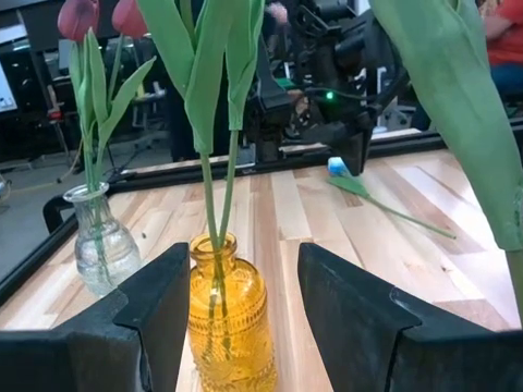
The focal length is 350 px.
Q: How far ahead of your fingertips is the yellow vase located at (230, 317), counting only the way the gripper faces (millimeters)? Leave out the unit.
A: 95
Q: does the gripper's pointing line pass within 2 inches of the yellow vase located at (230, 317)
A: no
